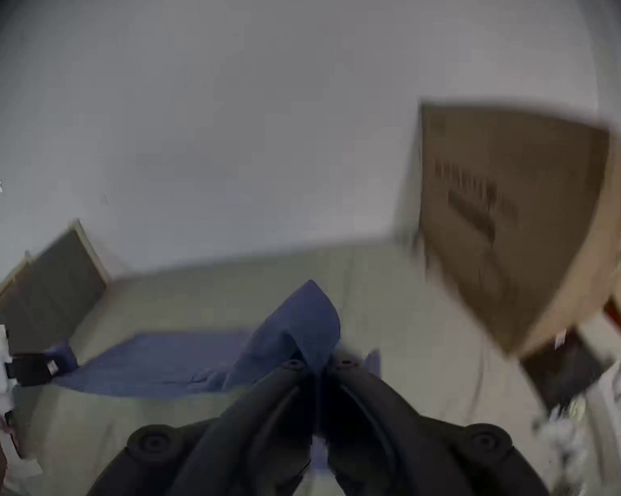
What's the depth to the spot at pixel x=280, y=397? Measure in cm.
Close to 6.9 centimeters.
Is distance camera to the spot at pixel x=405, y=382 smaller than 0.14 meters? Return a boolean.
false
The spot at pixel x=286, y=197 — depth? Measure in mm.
Estimated at 760 millimeters.
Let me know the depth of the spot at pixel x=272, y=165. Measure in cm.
The depth is 69.9 centimeters.
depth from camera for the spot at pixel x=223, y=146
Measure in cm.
About 65.5 centimeters from the camera.
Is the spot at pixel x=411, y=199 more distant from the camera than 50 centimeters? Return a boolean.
true
